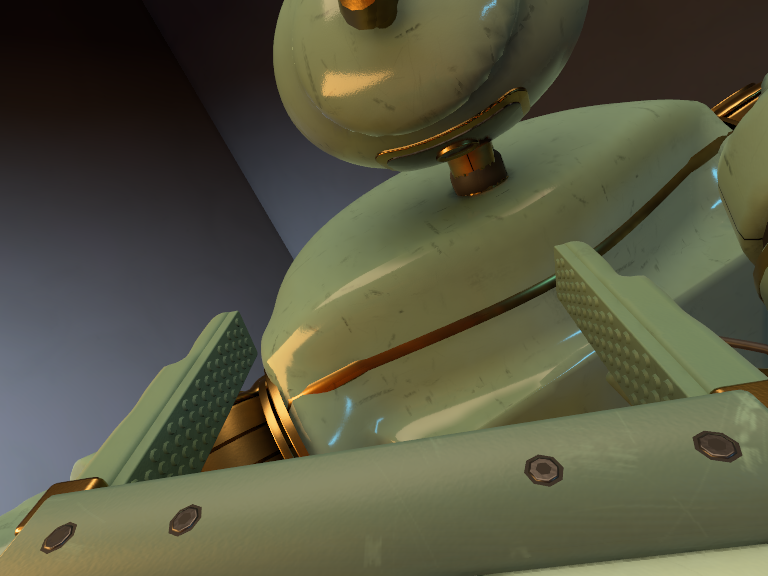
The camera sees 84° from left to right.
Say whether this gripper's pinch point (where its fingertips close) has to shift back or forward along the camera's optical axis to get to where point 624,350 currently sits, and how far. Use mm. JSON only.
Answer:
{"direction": "back", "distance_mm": 55}

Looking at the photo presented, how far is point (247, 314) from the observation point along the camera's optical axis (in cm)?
302.4

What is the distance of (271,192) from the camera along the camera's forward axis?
3.225 meters

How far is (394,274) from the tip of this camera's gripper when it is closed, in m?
0.092

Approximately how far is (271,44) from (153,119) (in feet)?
2.911

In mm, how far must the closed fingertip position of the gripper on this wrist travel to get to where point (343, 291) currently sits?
100

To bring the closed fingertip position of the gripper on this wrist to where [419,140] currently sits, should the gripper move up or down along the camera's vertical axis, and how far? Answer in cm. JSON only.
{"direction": "up", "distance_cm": 7.9}

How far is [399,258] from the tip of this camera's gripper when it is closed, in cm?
9.6

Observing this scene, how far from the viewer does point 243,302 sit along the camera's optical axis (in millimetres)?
3016

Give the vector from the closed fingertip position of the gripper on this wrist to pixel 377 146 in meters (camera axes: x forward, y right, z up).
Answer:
(0.068, -0.007, 0.078)

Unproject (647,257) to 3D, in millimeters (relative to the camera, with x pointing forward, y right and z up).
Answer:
(275, 169, 20)

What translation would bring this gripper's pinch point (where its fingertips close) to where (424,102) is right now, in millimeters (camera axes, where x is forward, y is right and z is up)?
(19, 12, 80)

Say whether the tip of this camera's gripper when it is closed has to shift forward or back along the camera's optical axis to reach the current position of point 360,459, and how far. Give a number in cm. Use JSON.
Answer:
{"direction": "back", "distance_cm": 8.9}

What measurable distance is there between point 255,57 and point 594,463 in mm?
3148

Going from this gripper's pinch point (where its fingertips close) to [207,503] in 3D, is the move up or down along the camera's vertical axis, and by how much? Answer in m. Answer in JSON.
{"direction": "down", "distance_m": 0.026}

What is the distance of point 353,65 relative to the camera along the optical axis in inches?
6.78

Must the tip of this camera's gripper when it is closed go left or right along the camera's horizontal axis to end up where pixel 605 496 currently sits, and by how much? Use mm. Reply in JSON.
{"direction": "right", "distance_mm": 22}

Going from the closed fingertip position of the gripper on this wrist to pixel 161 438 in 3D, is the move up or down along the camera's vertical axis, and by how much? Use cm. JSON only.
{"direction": "down", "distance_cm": 3.1}

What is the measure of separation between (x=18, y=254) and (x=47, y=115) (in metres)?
0.772

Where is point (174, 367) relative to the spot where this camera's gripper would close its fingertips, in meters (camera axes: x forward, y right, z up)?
(-0.026, -0.066, -0.018)
